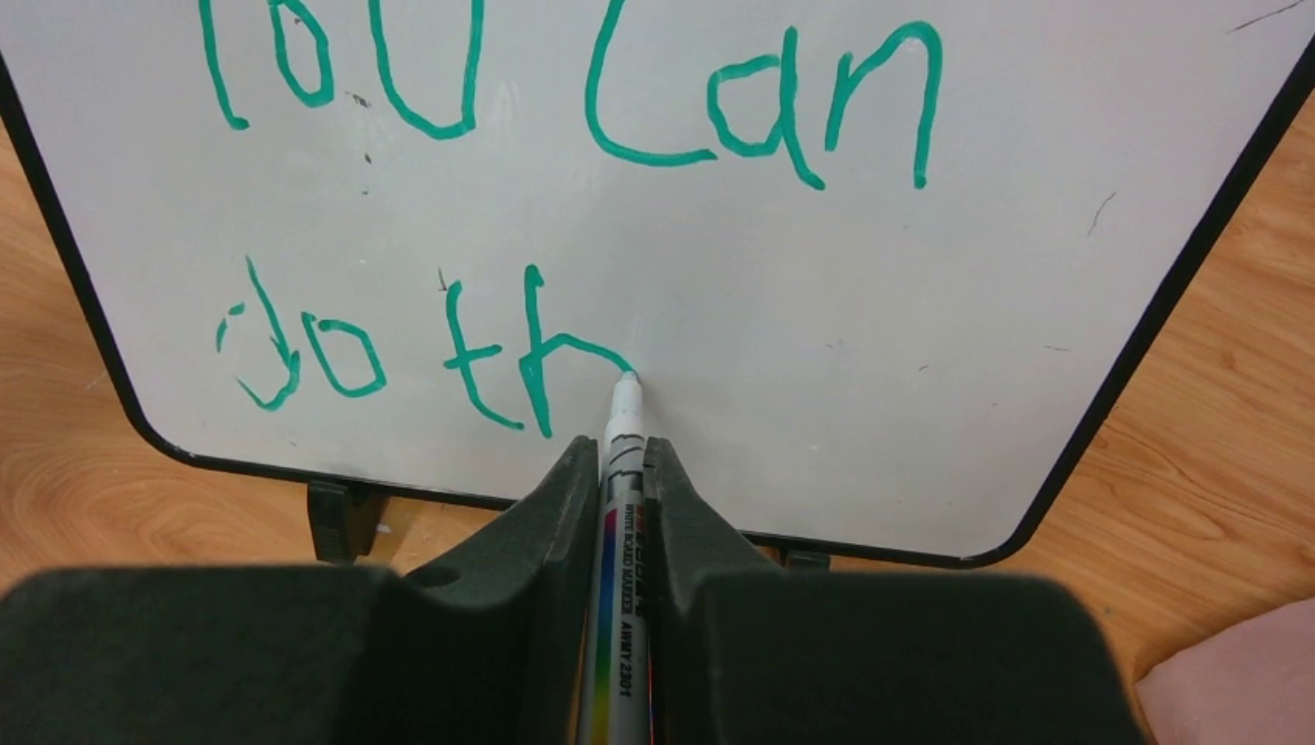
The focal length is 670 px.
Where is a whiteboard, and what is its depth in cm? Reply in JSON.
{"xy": [838, 208], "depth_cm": 17.7}
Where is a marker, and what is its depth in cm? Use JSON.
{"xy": [614, 694], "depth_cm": 8.9}
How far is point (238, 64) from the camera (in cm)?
16.6
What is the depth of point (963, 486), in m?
0.22
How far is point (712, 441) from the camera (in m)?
0.22
